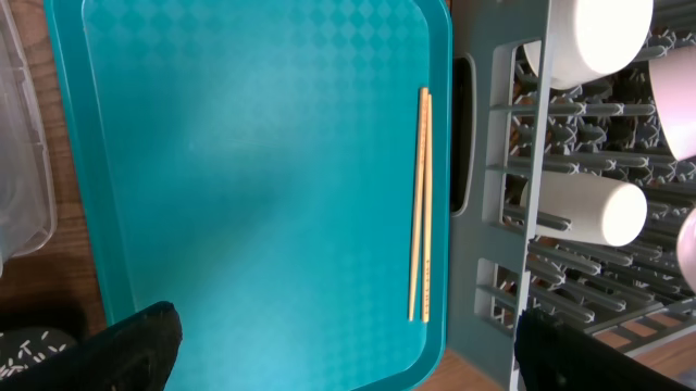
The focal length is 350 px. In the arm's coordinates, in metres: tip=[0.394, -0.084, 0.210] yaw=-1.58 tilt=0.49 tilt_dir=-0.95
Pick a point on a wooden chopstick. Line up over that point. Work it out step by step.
Wooden chopstick: at (424, 90)
Going straight down, the gripper lands at: (243, 195)
Error right in the image ~ 0.169 m
Error up in the image ~ 0.092 m
Image right, in the arm's axes = (cos(yaw), sin(yaw)) = (cos(-1.58), sin(-1.58)) = (-0.009, -1.000)
Image up, in the arm's axes = (-sin(yaw), cos(yaw)) = (1.000, -0.009)
Move = error right * image right + error up * image up = 0.169 * (-0.009, -1.000) + 0.092 * (1.000, -0.009) = (0.090, -0.170) m
Target = tip + move = (0.394, -0.084) + (0.090, -0.170) = (0.484, -0.254) m
Length of the move = sqrt(0.090**2 + (-0.170)**2) = 0.192 m
Lined up already (within 0.02 m)? 0.192 >= 0.02, so no
